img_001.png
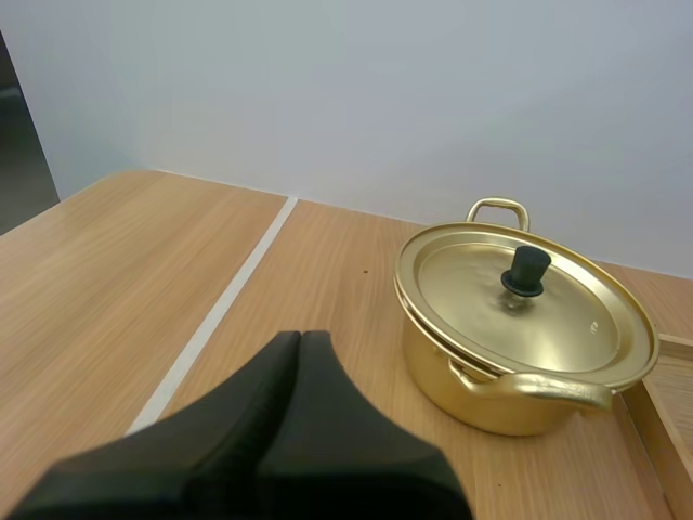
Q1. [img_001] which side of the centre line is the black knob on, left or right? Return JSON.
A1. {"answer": "right"}

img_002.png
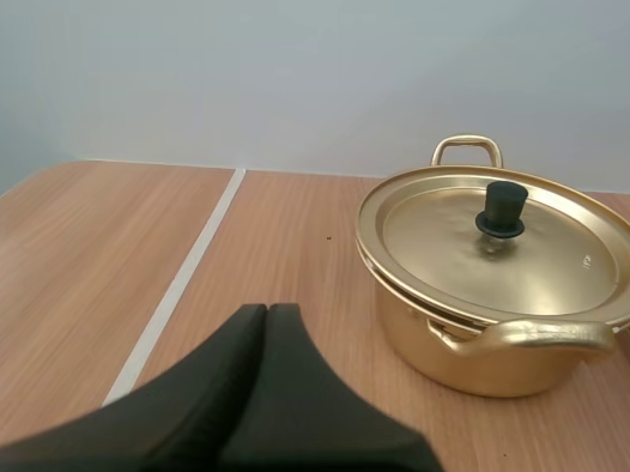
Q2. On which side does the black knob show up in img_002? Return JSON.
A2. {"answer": "right"}

